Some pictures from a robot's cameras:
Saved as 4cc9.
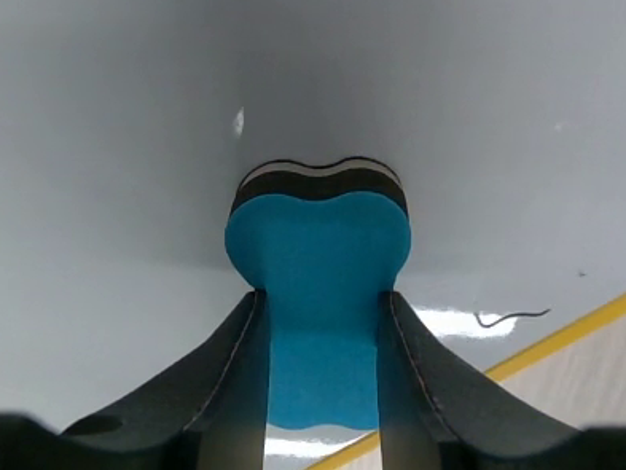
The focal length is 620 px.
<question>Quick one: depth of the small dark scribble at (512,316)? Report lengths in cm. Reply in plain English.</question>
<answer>Somewhere near 16.6 centimetres.</answer>
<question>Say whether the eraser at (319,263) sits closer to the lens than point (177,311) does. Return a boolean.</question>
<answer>True</answer>
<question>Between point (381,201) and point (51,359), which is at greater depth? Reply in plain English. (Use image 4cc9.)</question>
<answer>I think point (51,359).</answer>
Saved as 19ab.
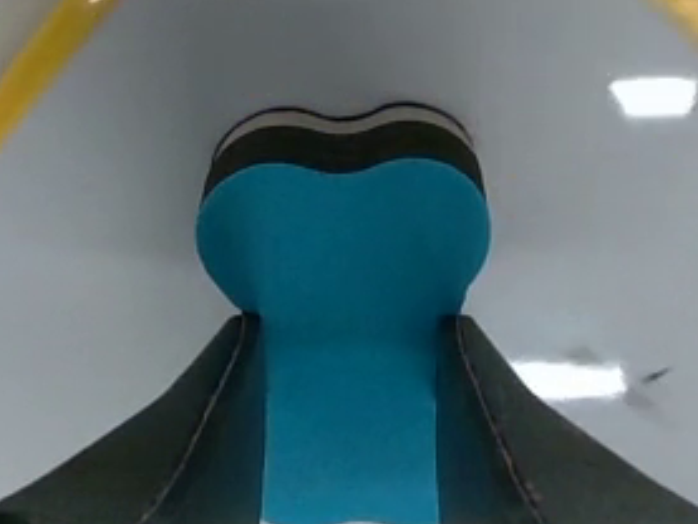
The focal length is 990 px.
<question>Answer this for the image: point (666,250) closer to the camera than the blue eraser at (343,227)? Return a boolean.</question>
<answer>False</answer>
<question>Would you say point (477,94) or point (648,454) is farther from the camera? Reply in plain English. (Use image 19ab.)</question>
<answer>That's point (648,454).</answer>
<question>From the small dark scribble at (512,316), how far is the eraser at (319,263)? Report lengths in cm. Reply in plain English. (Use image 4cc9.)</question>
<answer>Roughly 6.2 centimetres in a straight line.</answer>
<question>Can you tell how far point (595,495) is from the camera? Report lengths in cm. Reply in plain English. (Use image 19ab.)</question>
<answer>8.3 centimetres from the camera.</answer>
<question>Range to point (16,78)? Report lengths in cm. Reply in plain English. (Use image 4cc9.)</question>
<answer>Roughly 13.9 centimetres.</answer>
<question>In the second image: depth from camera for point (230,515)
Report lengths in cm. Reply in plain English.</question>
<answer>10.1 centimetres.</answer>
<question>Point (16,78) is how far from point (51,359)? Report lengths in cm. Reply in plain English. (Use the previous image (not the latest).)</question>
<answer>I get 8.4 centimetres.</answer>
